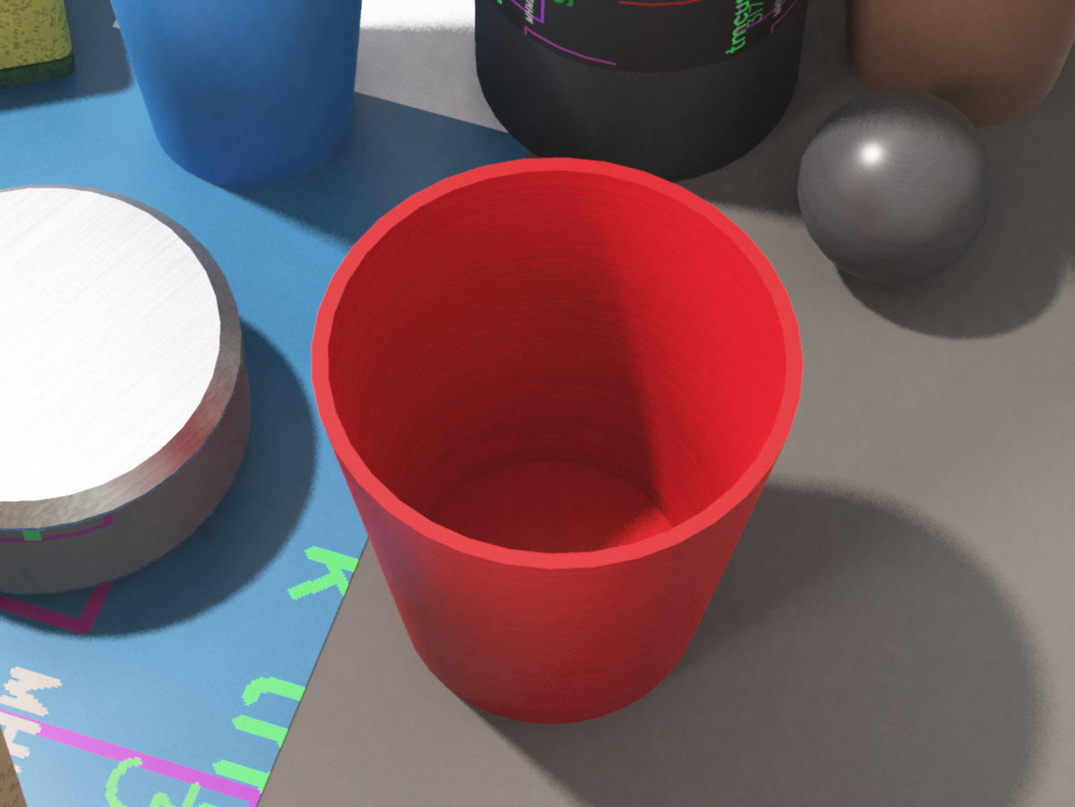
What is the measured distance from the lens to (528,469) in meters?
0.609

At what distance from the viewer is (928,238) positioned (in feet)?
2.006

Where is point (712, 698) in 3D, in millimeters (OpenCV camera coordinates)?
(36, 60, 585)

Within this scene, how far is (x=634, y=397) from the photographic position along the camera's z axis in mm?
588

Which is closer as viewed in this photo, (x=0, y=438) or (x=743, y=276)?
(x=743, y=276)

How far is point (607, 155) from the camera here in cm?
64.6

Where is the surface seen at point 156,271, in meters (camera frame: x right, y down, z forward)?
(-0.079, -0.027, 0.597)

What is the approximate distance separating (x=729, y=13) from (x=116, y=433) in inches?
6.19

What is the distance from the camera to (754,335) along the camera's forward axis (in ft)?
1.778

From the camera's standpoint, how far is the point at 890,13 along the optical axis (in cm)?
63.7

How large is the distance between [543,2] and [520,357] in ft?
0.266

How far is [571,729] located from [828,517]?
7.4 centimetres

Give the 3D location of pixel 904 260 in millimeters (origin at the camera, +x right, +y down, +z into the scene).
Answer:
(78, -31, 615)

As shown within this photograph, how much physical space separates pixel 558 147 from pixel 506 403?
3.21 inches

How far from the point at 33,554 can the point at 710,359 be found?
0.141 meters

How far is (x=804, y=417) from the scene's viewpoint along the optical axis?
2.039 feet

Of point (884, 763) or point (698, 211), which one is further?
point (884, 763)

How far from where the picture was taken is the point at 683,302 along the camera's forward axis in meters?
0.560

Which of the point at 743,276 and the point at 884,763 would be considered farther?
the point at 884,763

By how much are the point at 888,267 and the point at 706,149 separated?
5.6 cm

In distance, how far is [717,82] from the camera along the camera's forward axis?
2.061 feet
